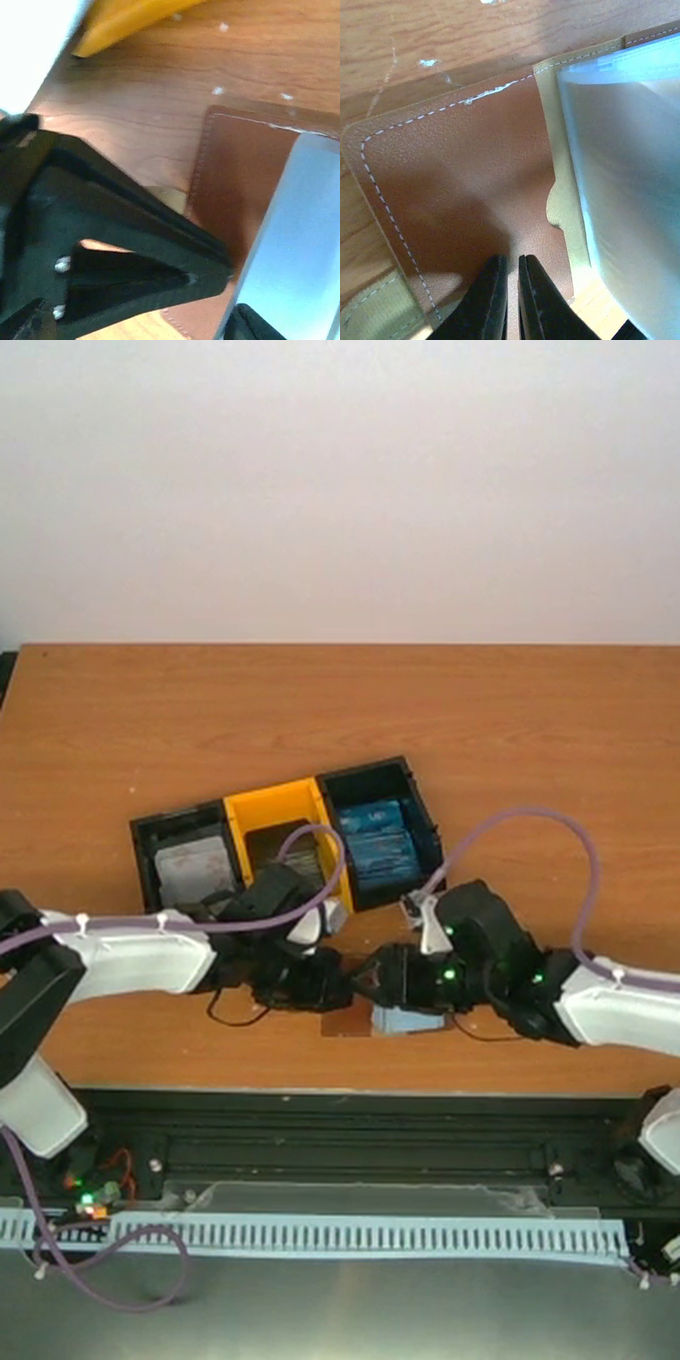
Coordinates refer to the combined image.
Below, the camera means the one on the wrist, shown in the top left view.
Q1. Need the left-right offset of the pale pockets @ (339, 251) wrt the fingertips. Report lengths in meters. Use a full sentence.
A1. Lining my fingers up with the pale pockets @ (339, 251) takes a sideways move of 0.064 meters right.

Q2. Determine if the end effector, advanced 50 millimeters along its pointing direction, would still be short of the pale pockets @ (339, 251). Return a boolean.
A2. false

